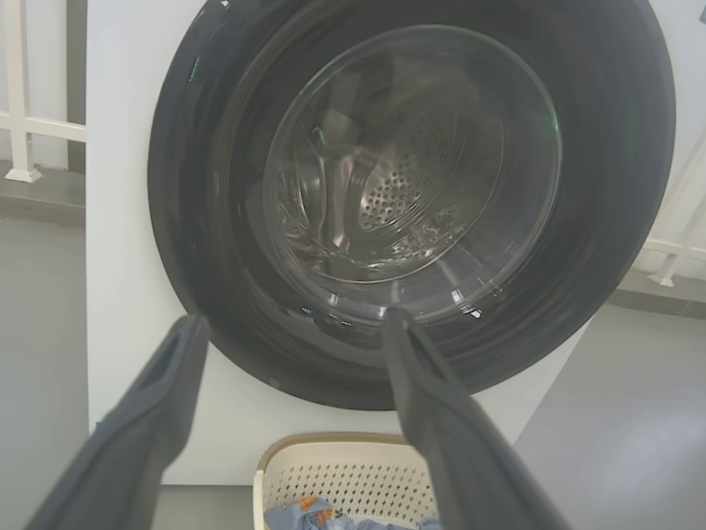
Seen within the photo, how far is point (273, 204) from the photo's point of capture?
1.374 ft

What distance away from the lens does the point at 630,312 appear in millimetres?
1570

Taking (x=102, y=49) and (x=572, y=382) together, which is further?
(x=572, y=382)

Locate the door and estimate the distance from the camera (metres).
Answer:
[201, 199], 0.363 metres

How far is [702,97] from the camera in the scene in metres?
0.458

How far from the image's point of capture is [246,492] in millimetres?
610

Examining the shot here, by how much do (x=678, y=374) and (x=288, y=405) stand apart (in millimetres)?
1189

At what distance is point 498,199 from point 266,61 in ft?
0.936

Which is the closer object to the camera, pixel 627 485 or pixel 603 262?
pixel 603 262

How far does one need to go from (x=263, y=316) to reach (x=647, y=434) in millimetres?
949

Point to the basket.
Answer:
(353, 474)

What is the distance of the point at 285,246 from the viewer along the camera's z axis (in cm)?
44.8

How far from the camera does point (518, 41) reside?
364mm

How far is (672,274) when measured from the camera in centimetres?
162.3

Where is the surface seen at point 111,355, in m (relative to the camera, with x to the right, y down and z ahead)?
(-0.248, 0.095, 0.442)

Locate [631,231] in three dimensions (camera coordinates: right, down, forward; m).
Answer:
(0.269, -0.033, 0.457)

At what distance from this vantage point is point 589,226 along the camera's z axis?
458mm

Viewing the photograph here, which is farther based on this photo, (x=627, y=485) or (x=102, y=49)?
(x=627, y=485)

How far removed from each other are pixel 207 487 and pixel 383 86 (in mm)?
548
